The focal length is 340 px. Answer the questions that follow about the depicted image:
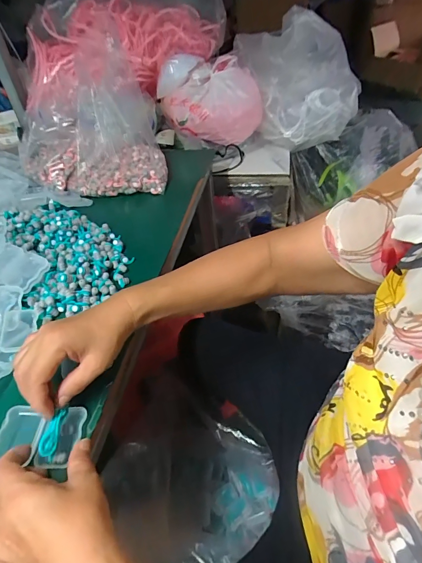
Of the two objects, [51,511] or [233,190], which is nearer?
[51,511]

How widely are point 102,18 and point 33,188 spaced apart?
1.705 feet

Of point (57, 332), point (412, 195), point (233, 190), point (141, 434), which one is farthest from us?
point (233, 190)

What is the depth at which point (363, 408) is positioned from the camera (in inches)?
11.24

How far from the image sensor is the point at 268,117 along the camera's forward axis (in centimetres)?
90.9

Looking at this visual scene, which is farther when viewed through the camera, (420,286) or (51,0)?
(51,0)

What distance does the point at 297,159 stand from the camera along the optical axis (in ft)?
3.042

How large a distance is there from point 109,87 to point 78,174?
0.567ft

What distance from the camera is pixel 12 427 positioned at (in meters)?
0.332

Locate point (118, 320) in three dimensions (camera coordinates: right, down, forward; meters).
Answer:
(-0.089, 0.037, 0.328)

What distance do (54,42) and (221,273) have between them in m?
0.809

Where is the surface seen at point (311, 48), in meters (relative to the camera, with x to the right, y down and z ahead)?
(0.259, -0.605, 0.879)

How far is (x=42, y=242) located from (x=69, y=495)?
39.5cm

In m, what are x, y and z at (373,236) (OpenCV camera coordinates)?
(0.135, -0.037, 0.280)

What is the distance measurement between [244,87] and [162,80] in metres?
0.216

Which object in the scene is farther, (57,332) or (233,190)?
(233,190)

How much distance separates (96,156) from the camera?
679 millimetres

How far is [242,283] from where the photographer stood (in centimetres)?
38.5

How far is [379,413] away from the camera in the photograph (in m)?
0.269

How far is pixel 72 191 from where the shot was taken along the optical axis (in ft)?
2.203

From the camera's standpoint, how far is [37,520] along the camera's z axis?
231mm

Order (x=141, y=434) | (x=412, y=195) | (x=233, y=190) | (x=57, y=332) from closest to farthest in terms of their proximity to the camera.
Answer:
(x=412, y=195) < (x=57, y=332) < (x=141, y=434) < (x=233, y=190)

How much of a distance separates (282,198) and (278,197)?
0.039ft
